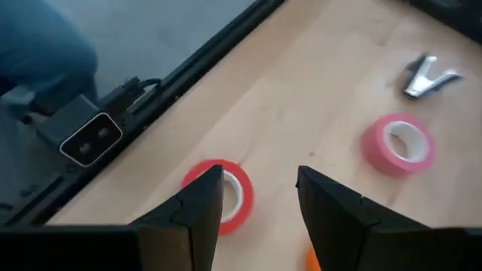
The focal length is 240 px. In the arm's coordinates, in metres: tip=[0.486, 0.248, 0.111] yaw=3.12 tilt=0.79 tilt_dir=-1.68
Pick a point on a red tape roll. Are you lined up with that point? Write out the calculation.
Red tape roll: pixel (233, 220)
Where the gripper would land if lowered vertically: (241, 207)
Gap right in the picture: about -0.006 m
Gap up in the picture: about -0.011 m
Picture right, in the arm's axes = (cos(yaw), sin(yaw)) = (cos(3.12), sin(3.12)) = (-1.000, 0.022)
Picture up, in the arm's axes = (-sin(yaw), cos(yaw)) = (-0.022, -1.000)
Move = gap right * picture right + gap up * picture up = -0.006 * (-1.000, 0.022) + (-0.011) * (-0.022, -1.000) = (0.006, 0.011) m
Target = tip + move = (0.486, 0.248) + (0.006, 0.011) = (0.492, 0.259) m
Length of the move = sqrt(0.006^2 + 0.011^2) = 0.013 m
Lined up (within 0.02 m)? 0.013 < 0.02, so yes
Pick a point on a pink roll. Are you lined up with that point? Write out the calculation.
Pink roll: pixel (401, 125)
Where the gripper would land if lowered vertically: (241, 207)
Gap right in the picture: about 0.163 m
Gap up in the picture: about 0.084 m
Picture right, in the arm's axes = (cos(yaw), sin(yaw)) = (cos(3.12), sin(3.12)) = (-1.000, 0.022)
Picture up, in the arm's axes = (-sin(yaw), cos(yaw)) = (-0.022, -1.000)
Move = gap right * picture right + gap up * picture up = 0.163 * (-1.000, 0.022) + 0.084 * (-0.022, -1.000) = (-0.165, -0.080) m
Target = tip + move = (0.486, 0.248) + (-0.165, -0.080) = (0.321, 0.168) m
Length of the move = sqrt((-0.165)^2 + (-0.080)^2) = 0.183 m
Lined up (within 0.02 m)? 0.183 >= 0.02, so no
